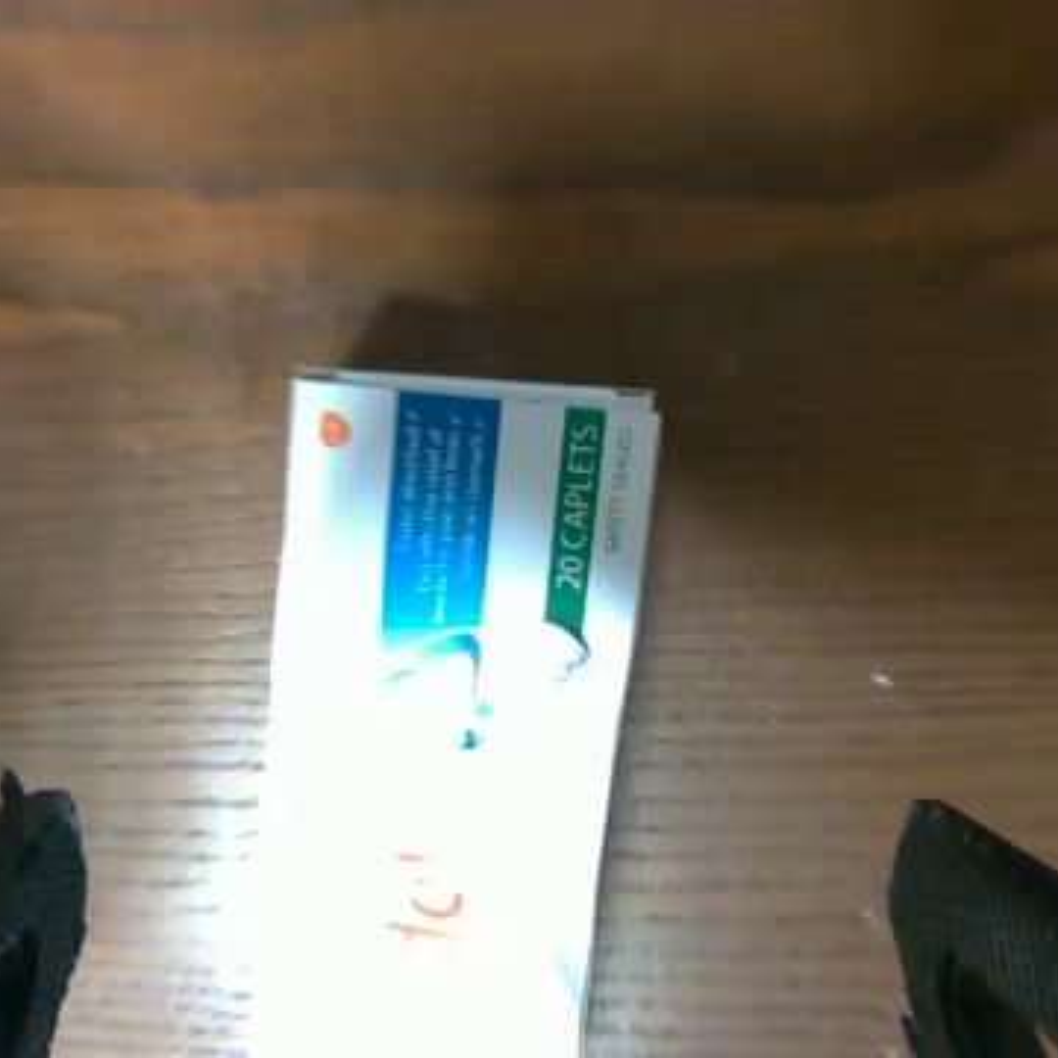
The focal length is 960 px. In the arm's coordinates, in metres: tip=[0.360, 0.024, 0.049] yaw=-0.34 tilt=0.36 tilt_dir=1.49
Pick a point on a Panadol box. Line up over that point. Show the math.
Panadol box: at (456, 603)
Spot straight below the gripper: (522, 704)
Error right in the image ~ -0.007 m
Error up in the image ~ 0.023 m
Image right, in the arm's axes = (cos(yaw), sin(yaw)) = (cos(-0.34), sin(-0.34)) = (0.943, -0.333)
Image up, in the arm's axes = (-sin(yaw), cos(yaw)) = (0.333, 0.943)
Move = error right * image right + error up * image up = -0.007 * (0.943, -0.333) + 0.023 * (0.333, 0.943) = (0.001, 0.024) m
Target = tip + move = (0.360, 0.024) + (0.001, 0.024) = (0.361, 0.048) m
Length of the move = sqrt(0.001**2 + 0.024**2) = 0.024 m
Lined up to begin with (within 0.02 m)? 0.024 >= 0.02, so no
